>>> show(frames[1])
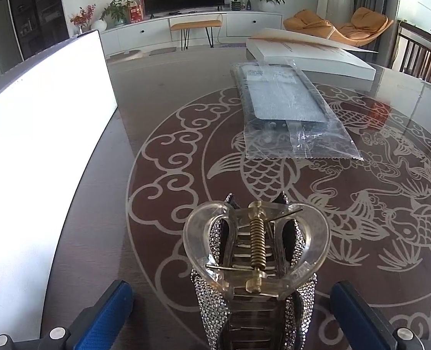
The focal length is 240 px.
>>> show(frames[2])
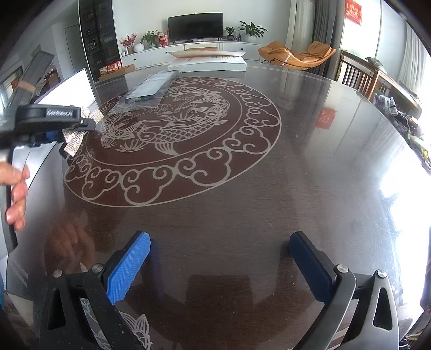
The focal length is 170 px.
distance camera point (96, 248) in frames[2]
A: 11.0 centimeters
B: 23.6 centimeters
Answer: A: 11.0 centimeters
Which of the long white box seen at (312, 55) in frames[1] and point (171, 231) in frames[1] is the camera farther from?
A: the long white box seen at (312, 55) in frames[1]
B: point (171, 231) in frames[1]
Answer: A: the long white box seen at (312, 55) in frames[1]
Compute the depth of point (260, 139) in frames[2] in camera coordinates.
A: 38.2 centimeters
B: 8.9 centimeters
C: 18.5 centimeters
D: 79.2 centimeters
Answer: C: 18.5 centimeters
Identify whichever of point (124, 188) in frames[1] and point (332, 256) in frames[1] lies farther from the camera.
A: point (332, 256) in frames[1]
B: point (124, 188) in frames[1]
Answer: B: point (124, 188) in frames[1]
